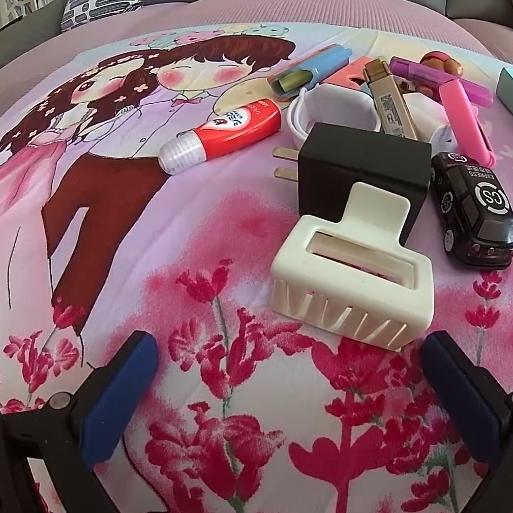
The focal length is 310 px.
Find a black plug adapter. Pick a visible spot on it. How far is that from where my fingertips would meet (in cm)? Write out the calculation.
Where the fingertips would meet: pixel (287, 326), depth ≈ 13.1 cm
Black plug adapter: pixel (366, 170), depth ≈ 10.9 cm
Ahead = object depth - fingertip depth = 10.9 - 13.1 = -2.2 cm
Right of the fingertips ≈ 2.9 cm
Down from the fingertips ≈ -6.2 cm
Distance = √(ahead² + right² + down²) = √((-2.2)² + 2.9² + (-6.2)²) = 7.2 cm
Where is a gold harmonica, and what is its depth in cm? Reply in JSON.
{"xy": [394, 107], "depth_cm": 14.7}
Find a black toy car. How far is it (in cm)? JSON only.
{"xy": [475, 208], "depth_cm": 11.2}
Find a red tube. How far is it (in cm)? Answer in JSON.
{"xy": [223, 132], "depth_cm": 16.1}
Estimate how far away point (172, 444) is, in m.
0.082
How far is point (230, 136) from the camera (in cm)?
16.3
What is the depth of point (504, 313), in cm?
10.7
